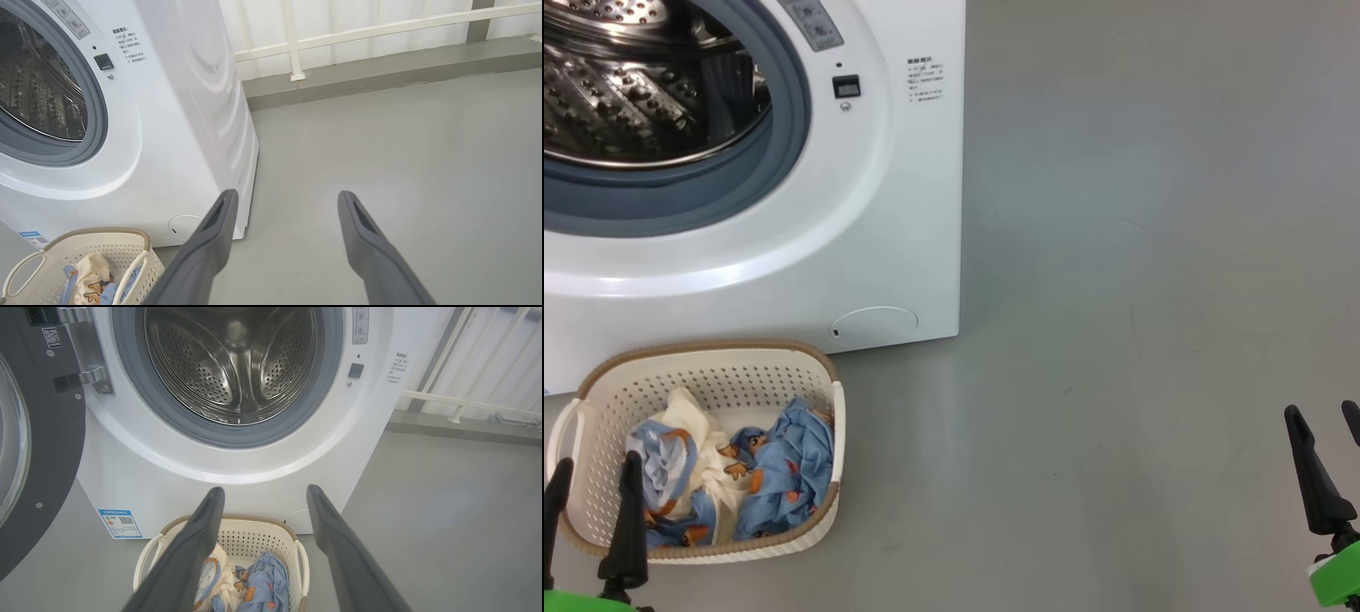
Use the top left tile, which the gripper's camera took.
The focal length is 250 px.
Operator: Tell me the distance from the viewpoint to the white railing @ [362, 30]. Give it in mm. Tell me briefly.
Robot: Around 1068 millimetres.
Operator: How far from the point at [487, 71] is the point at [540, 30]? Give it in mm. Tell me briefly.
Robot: Roughly 253 millimetres in a straight line.
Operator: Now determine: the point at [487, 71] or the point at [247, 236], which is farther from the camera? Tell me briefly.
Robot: The point at [487, 71] is farther.
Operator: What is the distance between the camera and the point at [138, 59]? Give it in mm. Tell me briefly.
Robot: Roughly 359 millimetres from the viewpoint.
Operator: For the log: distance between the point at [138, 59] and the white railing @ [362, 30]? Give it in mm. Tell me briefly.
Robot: The distance is about 995 millimetres.
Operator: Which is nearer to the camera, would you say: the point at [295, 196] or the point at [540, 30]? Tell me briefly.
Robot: The point at [295, 196] is the nearer one.
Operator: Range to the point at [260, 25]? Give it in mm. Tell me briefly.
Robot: Roughly 1147 millimetres.
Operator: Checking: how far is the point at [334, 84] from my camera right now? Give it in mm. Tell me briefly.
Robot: Approximately 1097 millimetres.
